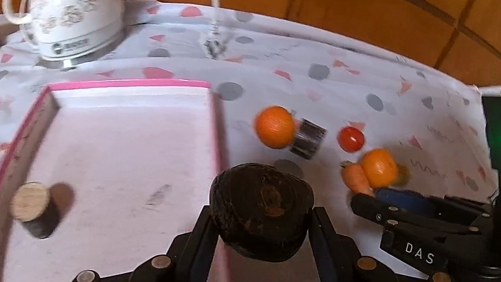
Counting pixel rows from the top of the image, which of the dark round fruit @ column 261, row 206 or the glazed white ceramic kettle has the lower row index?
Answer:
the glazed white ceramic kettle
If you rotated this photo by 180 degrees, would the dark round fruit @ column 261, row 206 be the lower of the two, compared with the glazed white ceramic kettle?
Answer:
no
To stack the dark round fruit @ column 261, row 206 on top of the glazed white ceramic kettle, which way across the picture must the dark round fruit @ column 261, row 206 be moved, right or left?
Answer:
left
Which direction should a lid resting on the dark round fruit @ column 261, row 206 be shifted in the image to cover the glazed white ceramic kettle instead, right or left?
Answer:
left
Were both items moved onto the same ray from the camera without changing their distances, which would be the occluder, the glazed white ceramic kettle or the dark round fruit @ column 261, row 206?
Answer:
the dark round fruit
